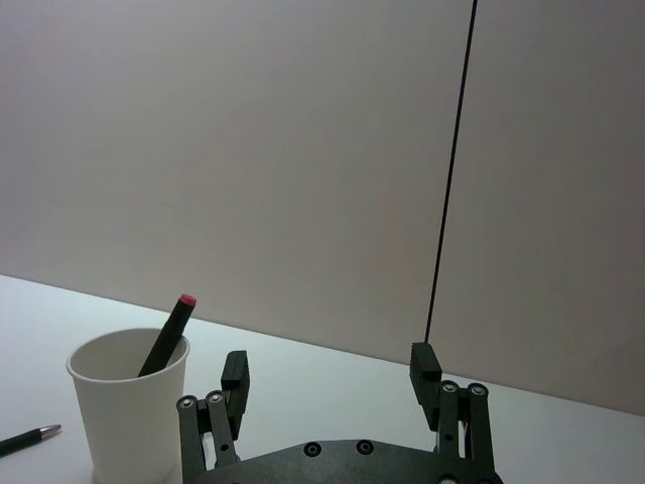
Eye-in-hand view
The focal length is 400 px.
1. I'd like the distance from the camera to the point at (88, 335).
0.570 metres.
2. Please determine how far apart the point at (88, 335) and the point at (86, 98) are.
0.369 metres.
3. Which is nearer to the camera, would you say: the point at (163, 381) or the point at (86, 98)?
The point at (163, 381).
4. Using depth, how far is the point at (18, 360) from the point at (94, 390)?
0.312 metres.
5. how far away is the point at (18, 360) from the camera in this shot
0.498 metres.
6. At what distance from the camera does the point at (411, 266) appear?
0.522 metres.
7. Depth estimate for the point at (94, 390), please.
0.281 metres.
